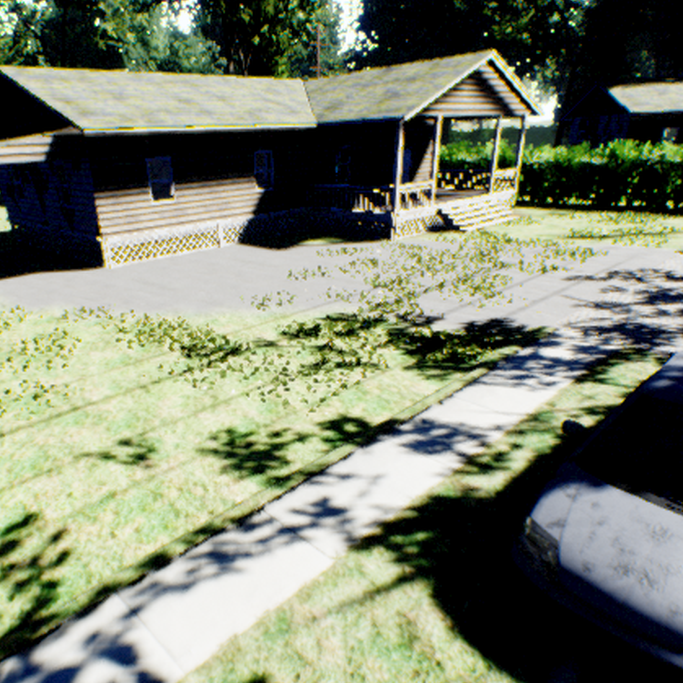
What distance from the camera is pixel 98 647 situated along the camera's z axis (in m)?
3.94

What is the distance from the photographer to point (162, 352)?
413 inches

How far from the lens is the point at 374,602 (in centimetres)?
459

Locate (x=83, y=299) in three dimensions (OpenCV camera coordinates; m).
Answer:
(-7.47, -1.22, 14.39)

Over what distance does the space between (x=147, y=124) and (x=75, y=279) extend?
5556 millimetres

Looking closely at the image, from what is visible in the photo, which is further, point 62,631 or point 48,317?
point 48,317

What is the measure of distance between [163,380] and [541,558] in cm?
696

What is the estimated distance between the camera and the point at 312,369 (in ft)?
32.1

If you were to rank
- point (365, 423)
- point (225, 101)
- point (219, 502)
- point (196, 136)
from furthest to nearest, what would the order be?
point (225, 101)
point (196, 136)
point (365, 423)
point (219, 502)

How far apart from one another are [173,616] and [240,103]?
2184 cm

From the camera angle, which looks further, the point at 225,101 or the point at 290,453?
the point at 225,101

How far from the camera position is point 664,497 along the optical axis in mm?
4603

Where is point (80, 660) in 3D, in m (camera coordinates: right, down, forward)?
(-2.13, 2.63, 3.81)

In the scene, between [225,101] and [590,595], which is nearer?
[590,595]

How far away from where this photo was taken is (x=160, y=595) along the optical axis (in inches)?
177

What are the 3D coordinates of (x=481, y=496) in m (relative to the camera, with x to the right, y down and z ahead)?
(1.58, 1.81, 6.14)

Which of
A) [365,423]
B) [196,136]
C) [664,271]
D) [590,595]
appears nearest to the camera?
[590,595]

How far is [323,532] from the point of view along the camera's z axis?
5.44 meters

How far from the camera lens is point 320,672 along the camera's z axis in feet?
12.8

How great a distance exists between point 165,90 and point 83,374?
16.0 m

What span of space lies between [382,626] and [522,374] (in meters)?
6.06

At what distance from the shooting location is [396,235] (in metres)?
22.3

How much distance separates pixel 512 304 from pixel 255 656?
37.5 ft
